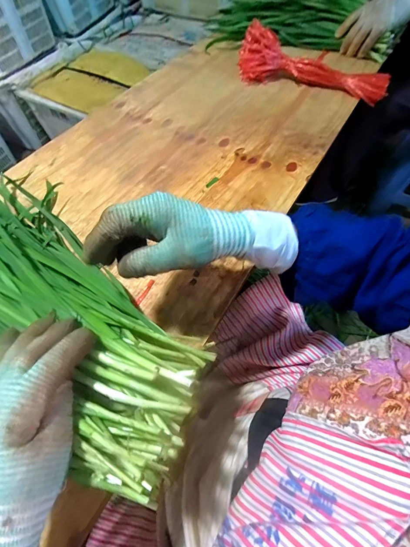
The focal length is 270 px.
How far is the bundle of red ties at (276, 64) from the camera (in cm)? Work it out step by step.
Opposite edges: (242, 42), (381, 99)
Physical size ≈ 31.7 cm
Apparent size = √((381 − 242)² + (99 − 42)²) = 150 px
Depth = focal length × physical size / apparent size = 270 × 31.7 / 150 = 57.1 cm
